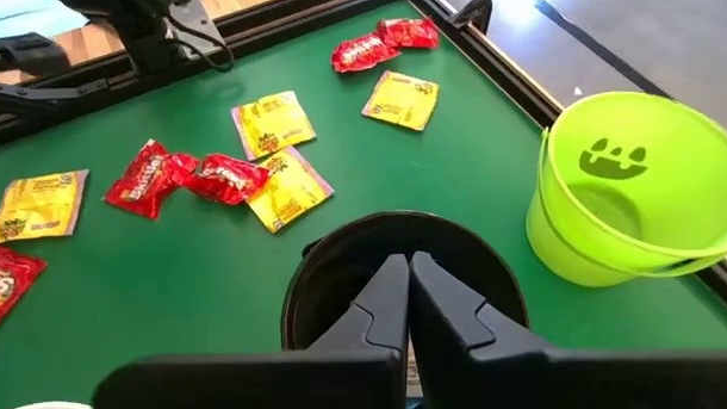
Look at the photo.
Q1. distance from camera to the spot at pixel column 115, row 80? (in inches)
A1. Around 19.2 in.

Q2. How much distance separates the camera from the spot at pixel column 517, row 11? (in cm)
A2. Estimated at 198.5 cm.

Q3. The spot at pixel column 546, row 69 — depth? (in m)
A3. Around 1.741 m.

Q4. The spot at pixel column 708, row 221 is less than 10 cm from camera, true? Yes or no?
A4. No.

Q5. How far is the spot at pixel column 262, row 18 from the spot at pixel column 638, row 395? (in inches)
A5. Just about 24.1 in.

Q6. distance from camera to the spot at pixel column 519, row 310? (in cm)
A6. Looks like 23.1 cm.

